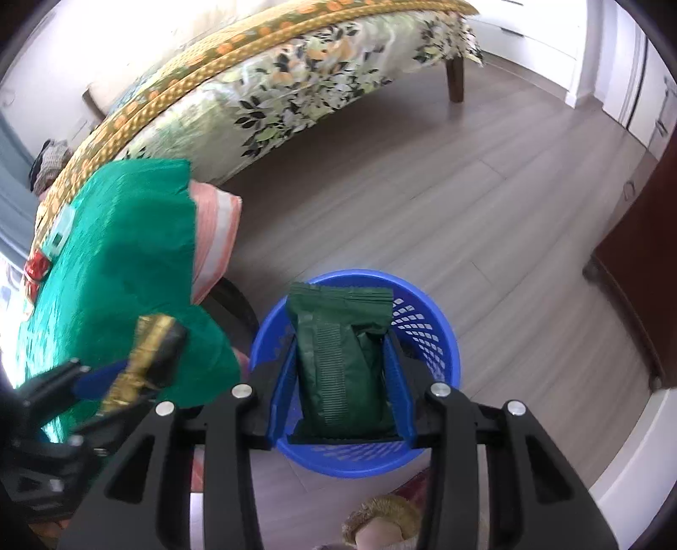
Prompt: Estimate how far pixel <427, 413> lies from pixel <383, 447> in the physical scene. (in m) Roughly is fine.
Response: About 0.31 meters, straight-line.

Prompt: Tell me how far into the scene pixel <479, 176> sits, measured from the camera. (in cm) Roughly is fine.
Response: Looks like 64 centimeters.

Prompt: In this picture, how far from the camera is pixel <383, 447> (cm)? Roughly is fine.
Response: 30 centimeters, roughly.

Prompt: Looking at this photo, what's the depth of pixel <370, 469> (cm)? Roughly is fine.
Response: I'd say 23 centimeters.

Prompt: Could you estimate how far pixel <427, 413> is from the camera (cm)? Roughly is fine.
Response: Close to 7 centimeters.

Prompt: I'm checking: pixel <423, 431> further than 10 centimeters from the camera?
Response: no

